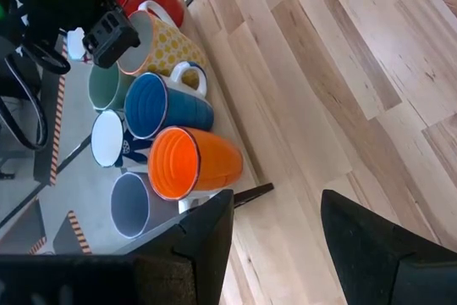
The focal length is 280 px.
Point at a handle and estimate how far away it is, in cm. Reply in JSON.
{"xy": [185, 66], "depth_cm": 34.9}
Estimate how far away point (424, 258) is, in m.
0.058
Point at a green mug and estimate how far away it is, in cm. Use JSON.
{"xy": [111, 81], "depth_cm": 42.9}
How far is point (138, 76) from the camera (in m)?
0.355
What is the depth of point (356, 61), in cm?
35.3
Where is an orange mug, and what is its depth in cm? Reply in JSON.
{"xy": [195, 162], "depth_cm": 29.8}
